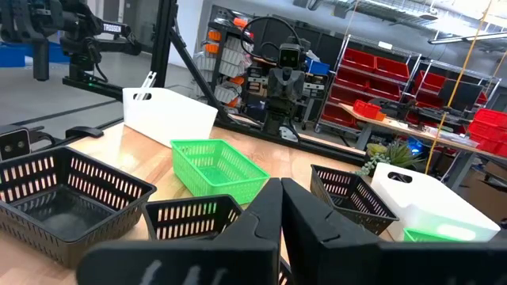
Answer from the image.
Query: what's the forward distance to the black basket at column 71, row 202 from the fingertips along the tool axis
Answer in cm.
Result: 17.2 cm.
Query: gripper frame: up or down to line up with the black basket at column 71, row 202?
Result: Down.
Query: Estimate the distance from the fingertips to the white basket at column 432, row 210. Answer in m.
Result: 0.373 m.
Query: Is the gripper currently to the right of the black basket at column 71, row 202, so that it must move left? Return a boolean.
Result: True
